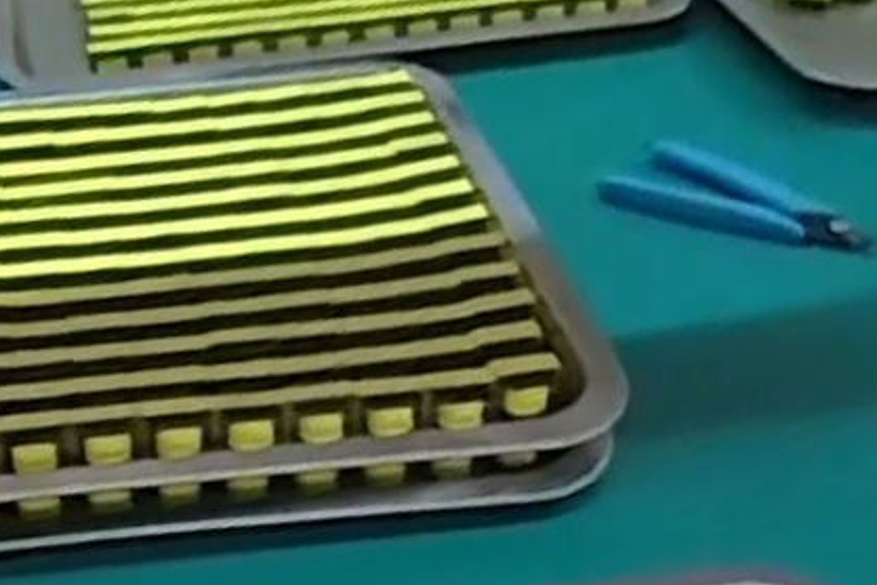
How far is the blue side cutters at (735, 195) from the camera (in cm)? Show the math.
Edge pixels: (601, 176), (875, 245)
Real span ≈ 13.0 cm
Span in the image = √((875 - 601)² + (245 - 176)²) = 283 px
Focal length ≈ 1500 px
Depth = focal length × real span / span in the image = 1500 × 13.0 / 283 = 68.9 cm
